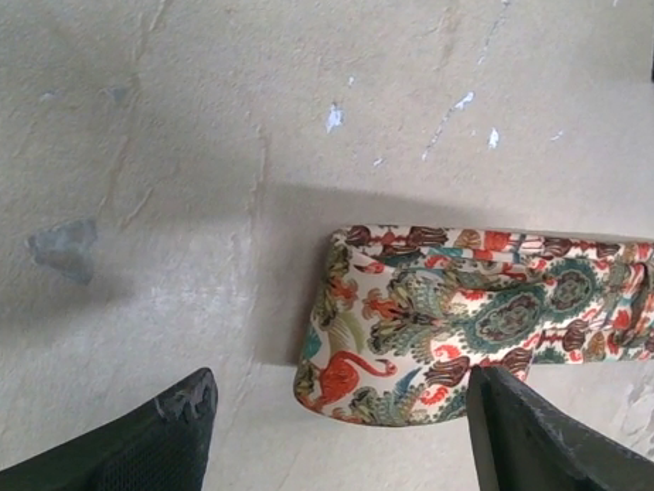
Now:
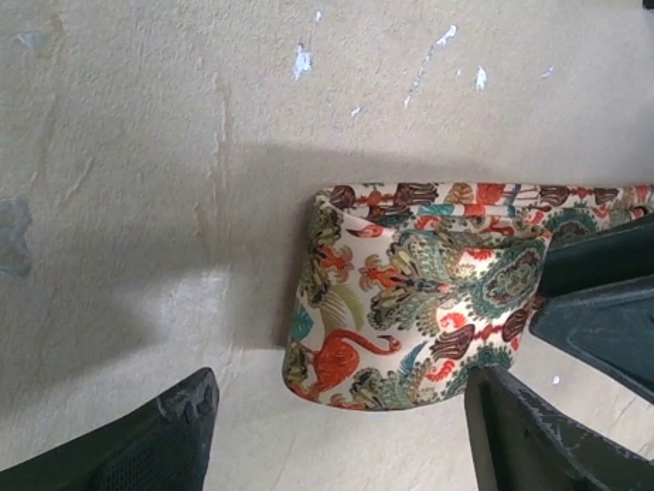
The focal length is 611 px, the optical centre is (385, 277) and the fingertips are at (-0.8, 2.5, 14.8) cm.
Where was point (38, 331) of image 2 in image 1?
[91, 330]
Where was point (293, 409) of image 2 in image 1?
[301, 420]
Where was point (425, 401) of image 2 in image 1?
[417, 421]
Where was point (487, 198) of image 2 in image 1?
[494, 245]
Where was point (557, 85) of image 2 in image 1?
[565, 148]
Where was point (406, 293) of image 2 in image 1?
[402, 324]
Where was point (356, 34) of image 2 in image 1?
[383, 97]
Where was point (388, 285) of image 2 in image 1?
[387, 315]
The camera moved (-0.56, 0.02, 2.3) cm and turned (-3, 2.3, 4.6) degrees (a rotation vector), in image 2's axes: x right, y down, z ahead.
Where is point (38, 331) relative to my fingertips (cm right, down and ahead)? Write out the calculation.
In image 1: (91, 330)
Lens distortion: small
Corrected for the turn = (91, 330) rotated by (3, -2.3, -4.6) degrees = (66, 323)
Shift in x = 66 − 38 = 28 px
Pixels from centre = 66 − 385 = -319 px
Depth = (focal length × move right − pixels from centre × move ahead) ÷ shift = (611 × (-0.56) − (-319) × 2.3) ÷ 28 = (-342.16 − (-733.7)) ÷ 28 = 391.54 ÷ 28 = 14.0 cm
Right of the camera = (x − centre x) × depth ÷ focal length = (38 − 385) × 14.0 ÷ 611 = -8.0 cm
Down from the camera = (y − centre y) × depth ÷ focal length = (331 − 277) × 14.0 ÷ 611 = 1.2 cm
Offset = (right, down, depth) − fingertips = (-8.0, 1.2, 14.0) − (-0.8, 2.5, 14.8) = (-7.2, -1.3, -0.8) cm
Between the fingers? no
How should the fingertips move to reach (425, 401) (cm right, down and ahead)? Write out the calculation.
In image 1: (417, 421)
Lens distortion: small
Corrected for the turn = (417, 421) rotated by (3, -2.3, -4.6) degrees = (402, 385)
Shift in x = 402 − 425 = -23 px
Pixels from centre = 402 − 385 = 17 px
Depth = (focal length × move right − pixels from centre × move ahead) ÷ shift = (611 × (-0.56) − 17 × 2.3) ÷ (-23) = (-342.16 − 39.1) ÷ (-23) = -381.26 ÷ (-23) = 16.6 cm
Right of the camera = (x − centre x) × depth ÷ focal length = (425 − 385) × 16.6 ÷ 611 = 1.1 cm
Down from the camera = (y − centre y) × depth ÷ focal length = (401 − 277) × 16.6 ÷ 611 = 3.4 cm
Offset = (right, down, depth) − fingertips = (1.1, 3.4, 16.6) − (-0.8, 2.5, 14.8) = (1.9, 0.9, 1.8) cm
Between the fingers? no
